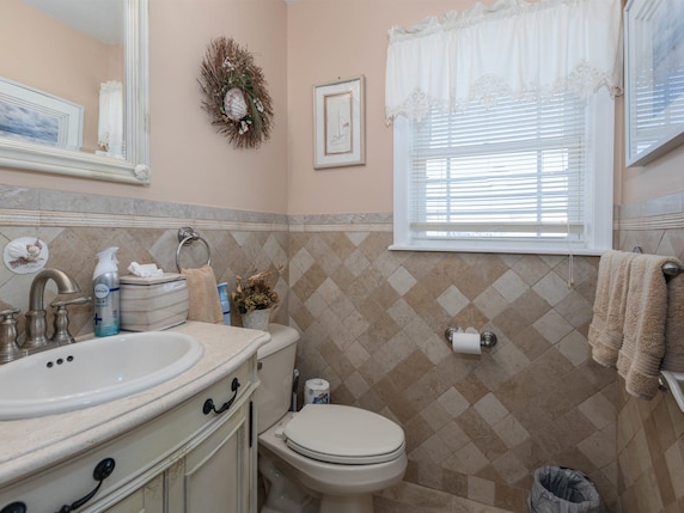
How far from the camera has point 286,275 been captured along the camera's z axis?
80.9 inches

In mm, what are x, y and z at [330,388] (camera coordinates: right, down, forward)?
(-63, 734, 1961)

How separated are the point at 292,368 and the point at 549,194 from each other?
4.73ft

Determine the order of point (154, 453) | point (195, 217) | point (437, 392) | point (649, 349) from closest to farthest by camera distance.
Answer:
1. point (154, 453)
2. point (649, 349)
3. point (195, 217)
4. point (437, 392)

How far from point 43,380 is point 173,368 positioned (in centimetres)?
37

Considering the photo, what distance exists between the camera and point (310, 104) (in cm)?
202

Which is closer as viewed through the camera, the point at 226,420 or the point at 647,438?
the point at 226,420

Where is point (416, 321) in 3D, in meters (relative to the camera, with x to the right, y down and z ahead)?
(0.38, 0.33, 1.78)

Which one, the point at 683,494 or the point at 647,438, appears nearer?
the point at 683,494

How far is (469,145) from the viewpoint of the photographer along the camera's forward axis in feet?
5.61

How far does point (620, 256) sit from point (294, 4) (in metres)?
2.08

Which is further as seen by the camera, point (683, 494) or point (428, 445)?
point (428, 445)

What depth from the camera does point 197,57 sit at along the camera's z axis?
1.47 m

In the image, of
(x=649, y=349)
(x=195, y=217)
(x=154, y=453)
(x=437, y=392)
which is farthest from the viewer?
(x=437, y=392)

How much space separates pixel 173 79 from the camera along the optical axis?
1.38m

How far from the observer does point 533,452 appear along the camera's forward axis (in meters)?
1.60

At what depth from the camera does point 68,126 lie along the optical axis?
1.04 meters

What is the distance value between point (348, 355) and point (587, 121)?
1572mm

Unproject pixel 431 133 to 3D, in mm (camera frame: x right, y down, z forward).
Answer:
(450, -622, 1774)

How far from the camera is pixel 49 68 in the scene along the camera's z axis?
1007 millimetres

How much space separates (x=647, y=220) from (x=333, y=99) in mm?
1508

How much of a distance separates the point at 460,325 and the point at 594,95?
1.15 metres

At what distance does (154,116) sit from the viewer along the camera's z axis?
1305mm
